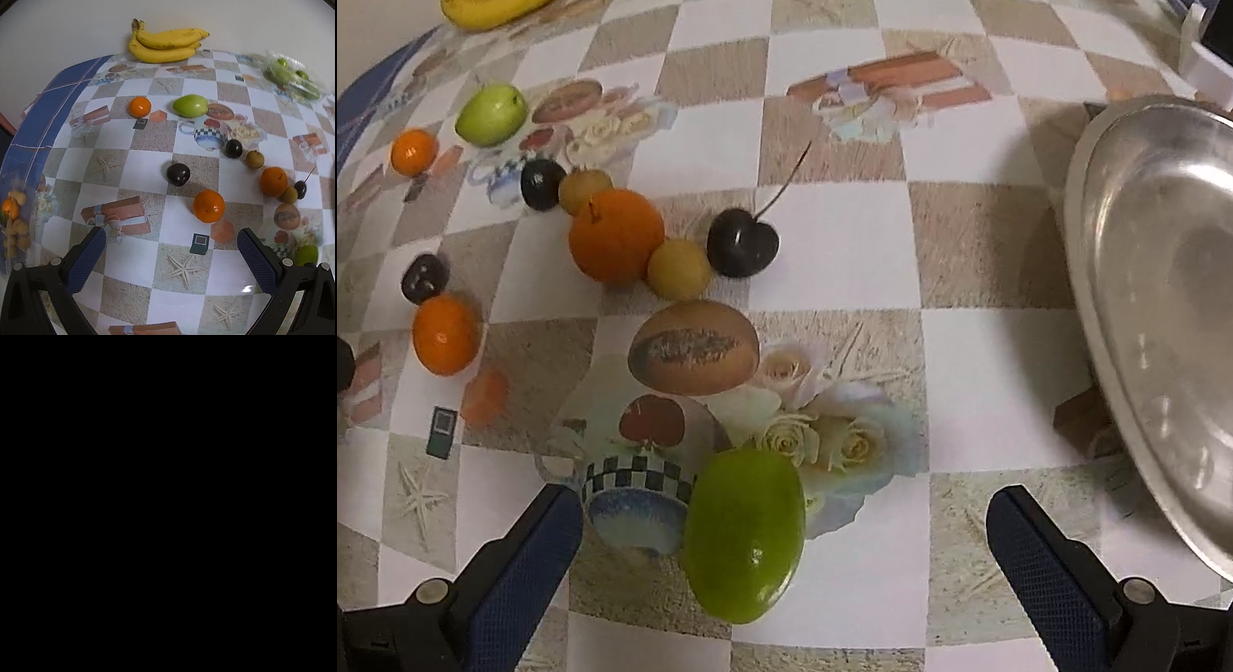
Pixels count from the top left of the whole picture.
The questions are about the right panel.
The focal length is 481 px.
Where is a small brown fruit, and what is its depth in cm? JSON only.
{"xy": [680, 268], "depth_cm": 17.7}
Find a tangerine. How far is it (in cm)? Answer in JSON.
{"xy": [446, 334], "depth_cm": 18.0}
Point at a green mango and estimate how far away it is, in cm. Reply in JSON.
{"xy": [745, 533], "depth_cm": 13.1}
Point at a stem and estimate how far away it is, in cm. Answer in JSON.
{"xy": [788, 179], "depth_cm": 20.8}
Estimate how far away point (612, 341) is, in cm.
19.4
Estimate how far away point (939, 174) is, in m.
0.20
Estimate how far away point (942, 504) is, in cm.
15.4
